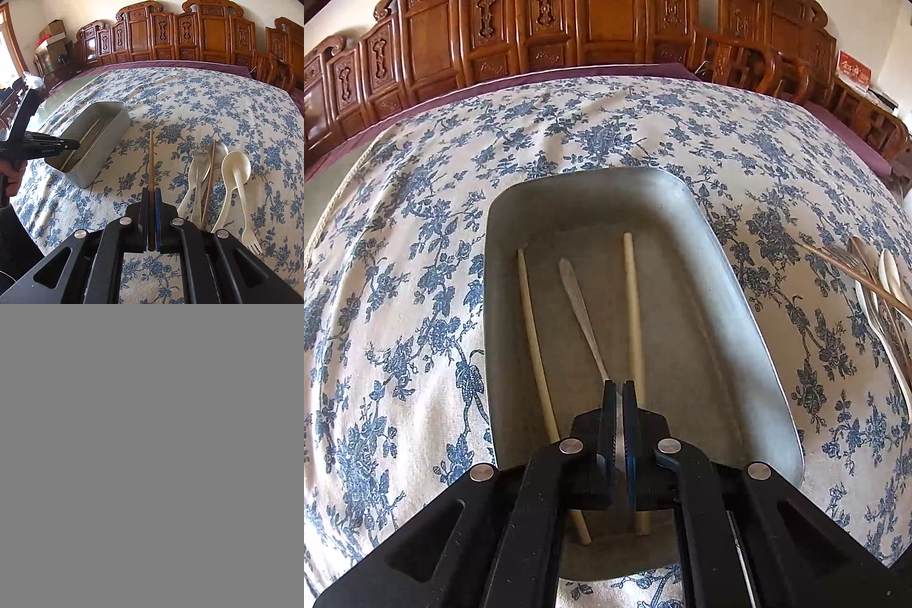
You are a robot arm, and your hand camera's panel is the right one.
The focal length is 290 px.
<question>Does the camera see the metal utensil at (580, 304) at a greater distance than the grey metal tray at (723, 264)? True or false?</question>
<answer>true</answer>
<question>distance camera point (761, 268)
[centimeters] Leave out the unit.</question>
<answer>20.5</answer>
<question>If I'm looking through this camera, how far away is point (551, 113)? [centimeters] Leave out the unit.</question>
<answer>33.3</answer>
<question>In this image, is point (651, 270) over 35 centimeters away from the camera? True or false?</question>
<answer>false</answer>
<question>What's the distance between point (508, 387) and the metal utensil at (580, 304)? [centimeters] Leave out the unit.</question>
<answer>7.3</answer>
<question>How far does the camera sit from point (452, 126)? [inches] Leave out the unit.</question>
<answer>13.2</answer>
